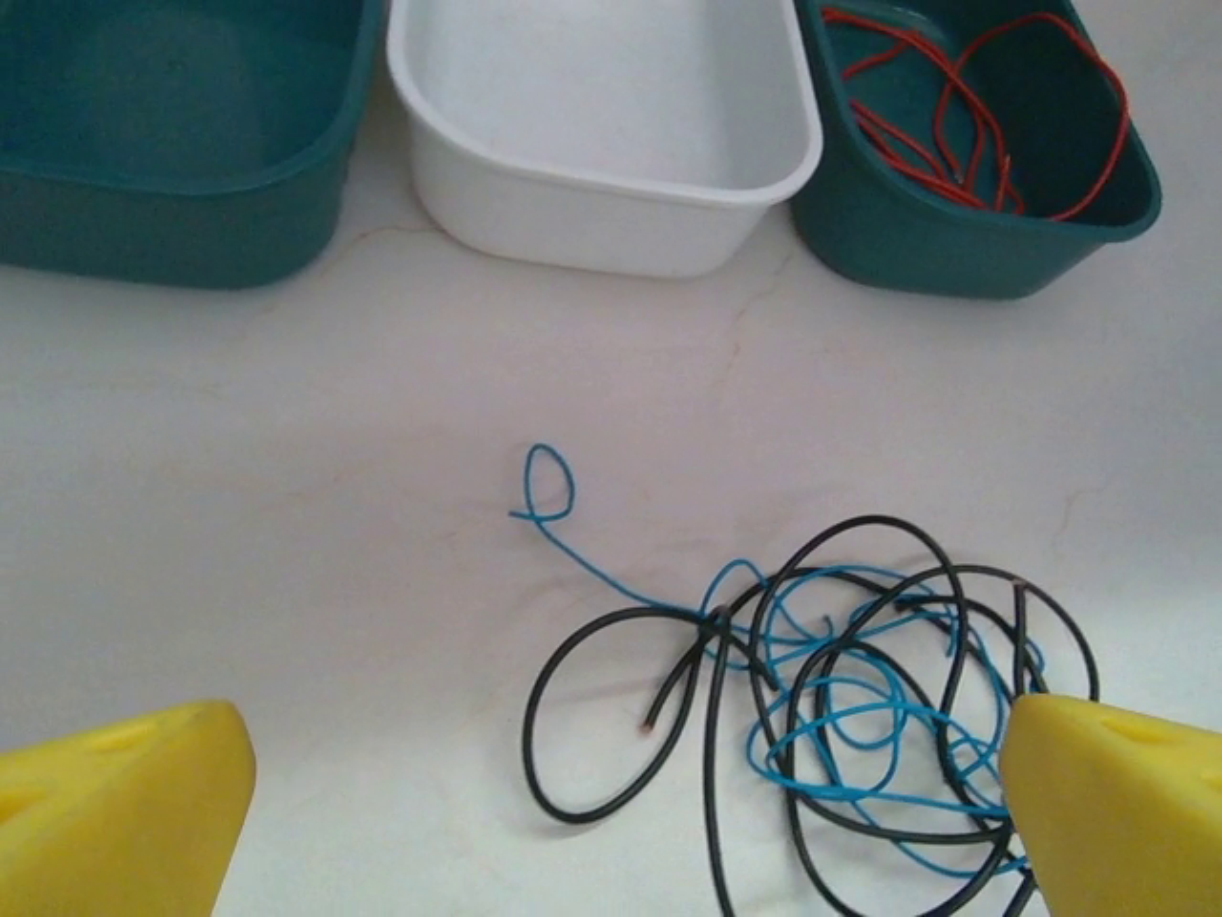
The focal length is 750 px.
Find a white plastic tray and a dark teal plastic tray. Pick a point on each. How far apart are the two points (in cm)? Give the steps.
White plastic tray: pixel (621, 134), depth ≈ 35.0 cm
Dark teal plastic tray: pixel (176, 132), depth ≈ 28.9 cm
Offset across the image ≈ 17.5 cm
Depth offset = 35.0 − 28.9 = 6.1 cm
Total distance = √(offset across the image² + depth offset²) = √(17.5² + 6.1²) = 18.5 cm
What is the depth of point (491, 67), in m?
0.347
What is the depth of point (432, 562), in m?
0.246
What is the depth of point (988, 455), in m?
0.327
